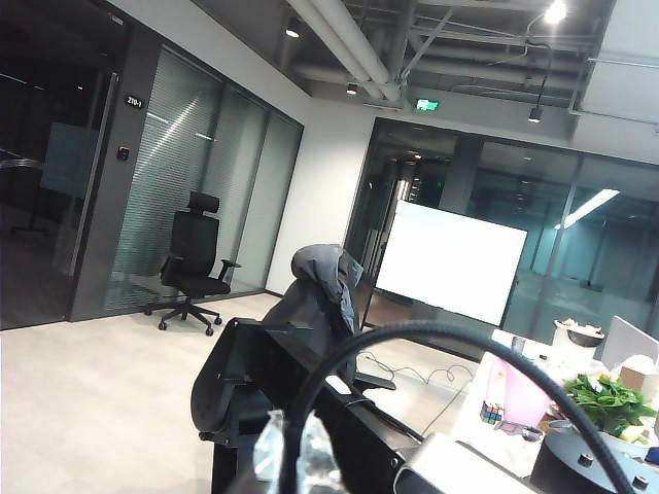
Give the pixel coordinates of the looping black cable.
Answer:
[412, 334]

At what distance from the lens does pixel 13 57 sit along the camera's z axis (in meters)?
3.064

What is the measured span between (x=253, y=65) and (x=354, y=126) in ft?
4.059

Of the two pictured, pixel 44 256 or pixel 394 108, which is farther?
pixel 394 108

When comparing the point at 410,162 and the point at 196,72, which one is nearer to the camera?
the point at 196,72

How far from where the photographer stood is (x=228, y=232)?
13.959 feet

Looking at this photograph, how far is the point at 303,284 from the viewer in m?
1.507

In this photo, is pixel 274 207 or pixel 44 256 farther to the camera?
pixel 274 207

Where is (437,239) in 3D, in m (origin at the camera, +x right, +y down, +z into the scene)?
(0.653, -0.040, 3.009)

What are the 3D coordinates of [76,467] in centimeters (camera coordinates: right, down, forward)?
(-92.7, 79.7, 168.1)

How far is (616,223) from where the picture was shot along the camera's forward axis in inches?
155.75

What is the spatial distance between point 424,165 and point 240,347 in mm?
4613

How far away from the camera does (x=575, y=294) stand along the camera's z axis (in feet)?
13.167

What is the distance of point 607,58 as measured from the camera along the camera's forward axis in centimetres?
296.0

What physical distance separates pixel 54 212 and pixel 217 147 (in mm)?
1343

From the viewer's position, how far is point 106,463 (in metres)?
1.745

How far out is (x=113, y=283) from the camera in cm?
321.8

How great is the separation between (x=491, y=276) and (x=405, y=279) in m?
0.536
